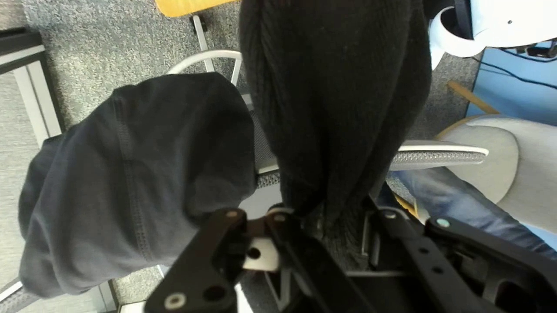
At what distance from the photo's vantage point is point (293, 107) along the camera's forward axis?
4.94 inches

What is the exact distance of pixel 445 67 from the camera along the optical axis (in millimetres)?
1477

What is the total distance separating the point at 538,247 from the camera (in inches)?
28.99

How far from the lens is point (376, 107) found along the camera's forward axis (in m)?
0.13

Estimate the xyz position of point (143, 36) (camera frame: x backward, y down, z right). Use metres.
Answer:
(-1.189, -0.455, -0.506)

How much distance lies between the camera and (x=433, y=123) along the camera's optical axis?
5.193ft

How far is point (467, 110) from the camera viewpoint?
1.59 m

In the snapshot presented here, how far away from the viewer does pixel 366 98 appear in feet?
0.41

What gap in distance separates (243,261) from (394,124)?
83 mm

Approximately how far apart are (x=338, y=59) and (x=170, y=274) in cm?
9.5

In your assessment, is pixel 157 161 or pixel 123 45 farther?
pixel 123 45

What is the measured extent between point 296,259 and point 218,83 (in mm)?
165

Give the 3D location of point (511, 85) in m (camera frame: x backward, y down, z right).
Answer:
(-1.327, -0.304, 0.962)

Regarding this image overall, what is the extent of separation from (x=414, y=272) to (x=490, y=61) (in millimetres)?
1644

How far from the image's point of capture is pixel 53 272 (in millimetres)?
215

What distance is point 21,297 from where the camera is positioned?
23.1 cm

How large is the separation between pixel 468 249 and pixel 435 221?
1.6cm

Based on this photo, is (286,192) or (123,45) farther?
(123,45)

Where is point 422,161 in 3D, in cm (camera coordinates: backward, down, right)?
(-26.8, 0.3, 12.0)

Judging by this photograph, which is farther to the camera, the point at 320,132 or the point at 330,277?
the point at 320,132

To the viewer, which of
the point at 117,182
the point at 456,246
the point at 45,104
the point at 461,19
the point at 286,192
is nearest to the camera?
the point at 456,246

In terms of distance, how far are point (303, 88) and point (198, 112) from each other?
0.363 feet

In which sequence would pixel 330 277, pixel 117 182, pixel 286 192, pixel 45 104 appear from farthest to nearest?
pixel 45 104 > pixel 117 182 > pixel 286 192 > pixel 330 277
